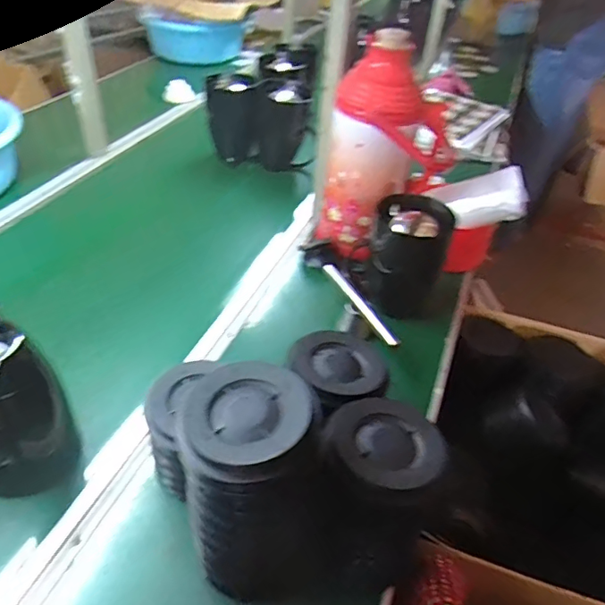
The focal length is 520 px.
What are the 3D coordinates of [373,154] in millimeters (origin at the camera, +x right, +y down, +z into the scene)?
(120, -251, 889)

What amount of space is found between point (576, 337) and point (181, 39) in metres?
1.607

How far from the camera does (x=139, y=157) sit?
137.0 cm

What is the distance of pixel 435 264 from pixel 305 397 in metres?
0.467

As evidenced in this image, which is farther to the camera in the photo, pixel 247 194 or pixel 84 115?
pixel 247 194

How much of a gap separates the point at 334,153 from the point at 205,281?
65.2 cm

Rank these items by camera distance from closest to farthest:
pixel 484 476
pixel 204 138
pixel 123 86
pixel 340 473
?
pixel 340 473 → pixel 484 476 → pixel 204 138 → pixel 123 86

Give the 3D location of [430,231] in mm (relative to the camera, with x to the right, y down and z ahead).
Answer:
(205, -115, 841)

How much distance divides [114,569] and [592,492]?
2.422ft

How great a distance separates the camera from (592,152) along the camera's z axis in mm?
2137

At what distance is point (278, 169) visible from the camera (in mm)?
1308

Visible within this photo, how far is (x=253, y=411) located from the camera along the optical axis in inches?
17.80

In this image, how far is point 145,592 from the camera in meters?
0.564

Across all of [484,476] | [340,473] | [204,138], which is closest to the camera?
[340,473]

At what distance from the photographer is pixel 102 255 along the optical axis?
4.732 ft

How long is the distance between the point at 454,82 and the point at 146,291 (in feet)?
4.347

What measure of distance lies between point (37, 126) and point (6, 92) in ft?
2.677

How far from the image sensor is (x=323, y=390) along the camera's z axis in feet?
1.855

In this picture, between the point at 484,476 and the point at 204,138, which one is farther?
the point at 204,138

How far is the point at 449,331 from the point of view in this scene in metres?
0.911

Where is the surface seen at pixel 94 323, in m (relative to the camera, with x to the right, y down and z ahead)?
(-0.588, 0.058, 1.473)

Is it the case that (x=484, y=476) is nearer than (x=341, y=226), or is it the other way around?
(x=484, y=476)

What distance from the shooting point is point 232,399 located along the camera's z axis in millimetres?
461
